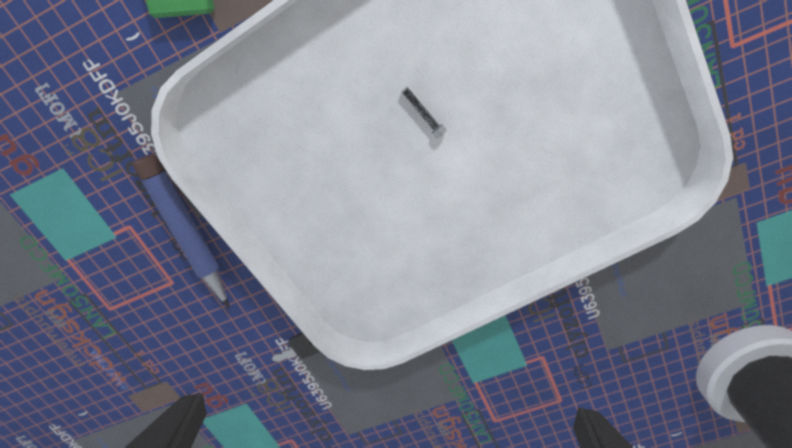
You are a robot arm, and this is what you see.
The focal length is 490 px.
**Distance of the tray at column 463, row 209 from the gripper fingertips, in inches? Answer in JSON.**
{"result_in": 9.9}

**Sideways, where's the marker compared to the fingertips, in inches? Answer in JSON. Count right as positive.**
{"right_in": -6.2}

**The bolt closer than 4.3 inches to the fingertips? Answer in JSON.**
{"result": false}

